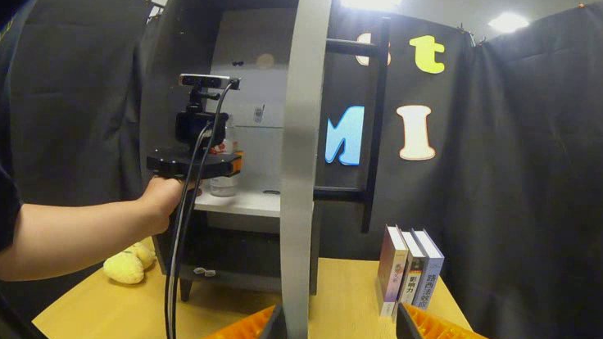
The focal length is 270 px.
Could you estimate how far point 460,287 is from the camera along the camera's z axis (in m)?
0.83

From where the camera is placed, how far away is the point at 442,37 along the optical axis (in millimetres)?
1077

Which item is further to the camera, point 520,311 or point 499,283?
point 499,283

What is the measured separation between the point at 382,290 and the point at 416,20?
55.99 inches

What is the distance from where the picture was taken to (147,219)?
313 mm

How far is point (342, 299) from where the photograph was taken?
627 millimetres

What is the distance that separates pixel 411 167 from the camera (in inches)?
40.97

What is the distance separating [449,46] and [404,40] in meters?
0.25

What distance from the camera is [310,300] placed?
62.0 cm

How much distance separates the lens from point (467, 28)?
1071 millimetres

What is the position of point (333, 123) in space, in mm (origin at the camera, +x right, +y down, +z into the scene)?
(130, -219, 1071)

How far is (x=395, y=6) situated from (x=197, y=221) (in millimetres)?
1487

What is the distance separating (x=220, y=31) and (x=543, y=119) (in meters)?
1.10

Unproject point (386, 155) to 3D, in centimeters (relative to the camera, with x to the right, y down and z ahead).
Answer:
(35.1, -7.2, 105.4)

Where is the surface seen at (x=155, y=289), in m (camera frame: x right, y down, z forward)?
(-0.434, 0.366, 0.591)

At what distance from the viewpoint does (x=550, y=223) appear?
1.801ft

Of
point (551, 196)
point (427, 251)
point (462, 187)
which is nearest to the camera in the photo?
point (427, 251)

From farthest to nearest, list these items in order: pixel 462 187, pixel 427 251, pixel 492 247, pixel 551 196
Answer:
pixel 462 187 > pixel 492 247 > pixel 551 196 > pixel 427 251

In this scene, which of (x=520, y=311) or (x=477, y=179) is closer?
(x=520, y=311)

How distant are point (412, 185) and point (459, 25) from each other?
1.10 m

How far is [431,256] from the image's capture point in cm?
44.8

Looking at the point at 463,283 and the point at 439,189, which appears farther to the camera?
the point at 439,189

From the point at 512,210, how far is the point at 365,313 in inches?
26.56
